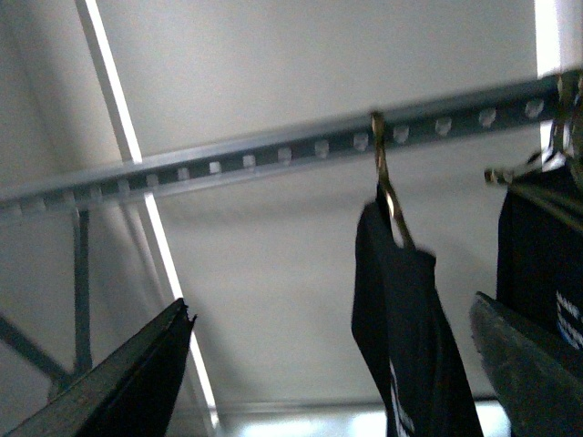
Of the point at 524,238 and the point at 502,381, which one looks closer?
the point at 502,381

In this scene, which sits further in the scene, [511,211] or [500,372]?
[511,211]

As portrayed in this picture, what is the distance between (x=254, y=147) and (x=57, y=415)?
17.69 inches

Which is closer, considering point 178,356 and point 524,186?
point 178,356

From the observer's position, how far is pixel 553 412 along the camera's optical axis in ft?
0.237

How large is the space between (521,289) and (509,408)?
65.4 centimetres

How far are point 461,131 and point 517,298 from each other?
0.362 m

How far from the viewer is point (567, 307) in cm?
54.1

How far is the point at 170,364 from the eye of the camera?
0.086 m

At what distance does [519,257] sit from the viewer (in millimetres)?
624

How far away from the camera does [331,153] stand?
0.489 m

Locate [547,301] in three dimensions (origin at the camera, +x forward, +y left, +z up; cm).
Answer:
(59.2, -42.0, -13.0)

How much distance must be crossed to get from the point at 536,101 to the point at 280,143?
0.325 metres

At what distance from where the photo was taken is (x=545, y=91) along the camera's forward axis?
430mm

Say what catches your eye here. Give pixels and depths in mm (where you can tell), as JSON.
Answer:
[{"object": "hanging shirt", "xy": [401, 319]}, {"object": "rail", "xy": [274, 150], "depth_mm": 497}]

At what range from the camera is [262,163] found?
1.679 feet

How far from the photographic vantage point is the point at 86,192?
56.2 centimetres

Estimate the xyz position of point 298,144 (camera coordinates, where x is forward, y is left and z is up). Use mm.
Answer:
(482, -8, 104)
